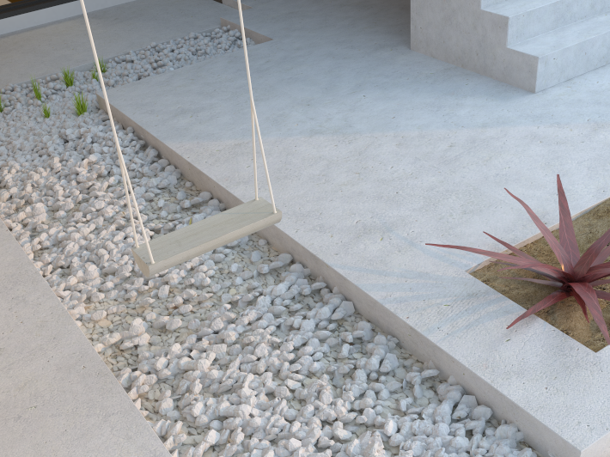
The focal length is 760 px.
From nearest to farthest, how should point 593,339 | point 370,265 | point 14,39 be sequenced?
point 593,339
point 370,265
point 14,39

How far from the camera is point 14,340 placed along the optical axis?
2.57 meters

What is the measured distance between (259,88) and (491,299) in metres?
2.18

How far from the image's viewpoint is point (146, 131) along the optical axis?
384 centimetres

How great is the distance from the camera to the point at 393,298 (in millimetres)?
2501

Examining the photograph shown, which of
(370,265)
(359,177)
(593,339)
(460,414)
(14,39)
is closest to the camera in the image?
(460,414)

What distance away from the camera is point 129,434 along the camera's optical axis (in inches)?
84.8

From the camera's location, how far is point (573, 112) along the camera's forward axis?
3.59 meters

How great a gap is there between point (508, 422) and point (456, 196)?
1.14 m

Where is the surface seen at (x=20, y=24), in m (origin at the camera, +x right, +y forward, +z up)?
(-2.12, 5.76, 1.51)

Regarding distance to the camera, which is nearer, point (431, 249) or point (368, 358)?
point (368, 358)

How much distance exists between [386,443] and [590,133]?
6.36 feet

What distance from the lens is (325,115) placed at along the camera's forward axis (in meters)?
3.81

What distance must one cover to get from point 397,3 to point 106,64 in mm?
1986

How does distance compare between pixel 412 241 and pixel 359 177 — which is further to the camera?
pixel 359 177

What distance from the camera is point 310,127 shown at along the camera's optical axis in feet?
12.2

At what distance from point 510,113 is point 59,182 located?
2153mm

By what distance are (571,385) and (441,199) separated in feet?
3.59

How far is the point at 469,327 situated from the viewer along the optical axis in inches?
92.3

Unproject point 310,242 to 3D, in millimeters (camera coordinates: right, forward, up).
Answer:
(21, 2833, -54)

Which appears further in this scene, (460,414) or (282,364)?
(282,364)

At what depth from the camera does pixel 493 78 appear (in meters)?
4.02

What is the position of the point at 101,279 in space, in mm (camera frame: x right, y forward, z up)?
(-783, 2908, -197)
